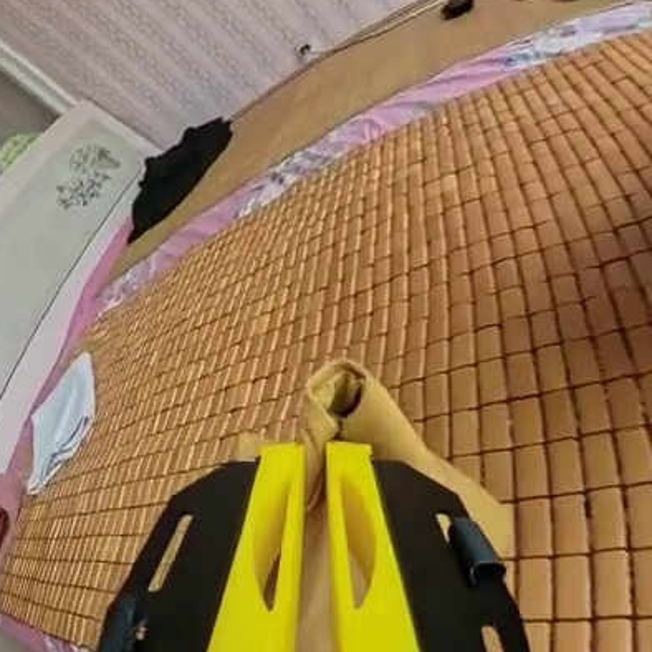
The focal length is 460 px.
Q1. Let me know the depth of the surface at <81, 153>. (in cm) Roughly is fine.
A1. 187 cm

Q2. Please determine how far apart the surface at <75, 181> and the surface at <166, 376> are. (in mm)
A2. 1463 mm

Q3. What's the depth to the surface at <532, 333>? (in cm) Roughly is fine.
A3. 39 cm

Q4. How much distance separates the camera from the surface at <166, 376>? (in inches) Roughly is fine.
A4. 31 in

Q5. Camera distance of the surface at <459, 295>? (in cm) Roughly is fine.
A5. 48 cm

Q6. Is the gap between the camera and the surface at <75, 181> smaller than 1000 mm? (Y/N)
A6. N

